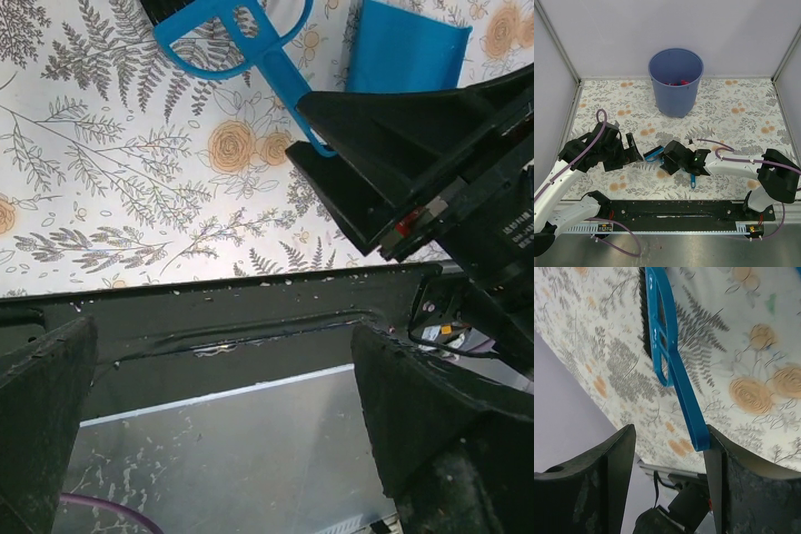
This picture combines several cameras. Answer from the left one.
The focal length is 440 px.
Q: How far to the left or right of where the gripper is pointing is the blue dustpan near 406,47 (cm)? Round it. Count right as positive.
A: 15
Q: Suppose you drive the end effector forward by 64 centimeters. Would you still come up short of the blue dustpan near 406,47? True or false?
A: False
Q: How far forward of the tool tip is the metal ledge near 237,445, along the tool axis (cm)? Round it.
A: 9
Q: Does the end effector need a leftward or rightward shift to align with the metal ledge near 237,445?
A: right
